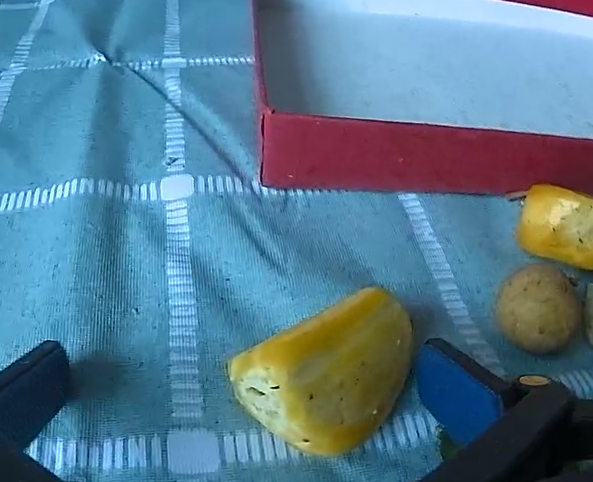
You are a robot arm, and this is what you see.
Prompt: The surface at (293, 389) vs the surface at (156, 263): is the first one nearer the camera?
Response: Yep.

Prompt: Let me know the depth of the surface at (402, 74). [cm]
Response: Approx. 29.1 centimeters.

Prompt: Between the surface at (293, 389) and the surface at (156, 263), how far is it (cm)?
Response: Approx. 7.8 centimeters.

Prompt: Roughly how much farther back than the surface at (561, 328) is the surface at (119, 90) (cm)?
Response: Approx. 10.0 centimeters.

